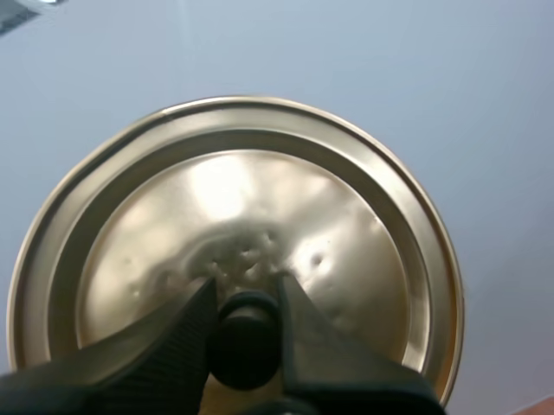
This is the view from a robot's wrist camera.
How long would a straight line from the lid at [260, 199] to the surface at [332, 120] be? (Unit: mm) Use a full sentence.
The surface at [332, 120] lies at a distance from the lid at [260, 199] of about 46 mm.
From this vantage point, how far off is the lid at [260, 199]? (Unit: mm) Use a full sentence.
Along the camera's viewing axis, the lid at [260, 199] is 145 mm out.
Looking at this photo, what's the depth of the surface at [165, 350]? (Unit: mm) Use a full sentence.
The surface at [165, 350] has a depth from the camera of 79 mm.
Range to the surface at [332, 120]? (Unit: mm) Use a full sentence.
Along the camera's viewing axis, the surface at [332, 120] is 143 mm out.
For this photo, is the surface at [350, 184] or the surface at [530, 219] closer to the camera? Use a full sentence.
Weighing the surface at [350, 184] against the surface at [530, 219] for camera distance, the nearer is the surface at [350, 184].
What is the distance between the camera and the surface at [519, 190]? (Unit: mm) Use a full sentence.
The surface at [519, 190] has a depth from the camera of 440 mm.
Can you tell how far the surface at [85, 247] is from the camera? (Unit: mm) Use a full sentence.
From where the picture was taken, the surface at [85, 247] is about 140 mm away.
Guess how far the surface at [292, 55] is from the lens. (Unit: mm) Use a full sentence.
Relative to the camera, the surface at [292, 55] sits at a depth of 409 mm.
